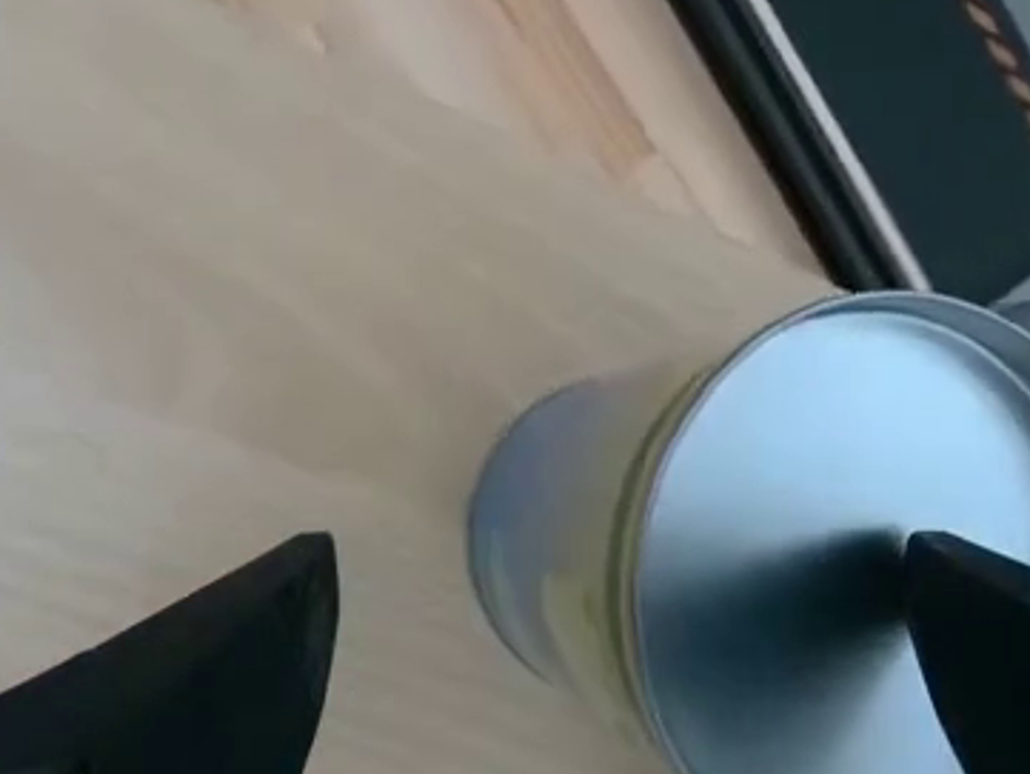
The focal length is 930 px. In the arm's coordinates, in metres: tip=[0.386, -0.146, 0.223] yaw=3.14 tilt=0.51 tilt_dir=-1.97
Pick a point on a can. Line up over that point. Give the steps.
Can: pixel (709, 486)
Where the gripper would land: (637, 563)
Error right in the image: about 0.008 m
Error up in the image: about 0.009 m
Image right, in the arm's axes = (cos(yaw), sin(yaw)) = (cos(3.14), sin(3.14)) = (-1.000, 0.002)
Image up, in the arm's axes = (-sin(yaw), cos(yaw)) = (-0.002, -1.000)
Move = error right * image right + error up * image up = 0.008 * (-1.000, 0.002) + 0.009 * (-0.002, -1.000) = (-0.008, -0.009) m
Target = tip + move = (0.386, -0.146) + (-0.008, -0.009) = (0.378, -0.155) m
Distance to move = sqrt((-0.008)^2 + (-0.009)^2) = 0.012 m
Lined up already (within 0.02 m)? 0.012 < 0.02, so yes
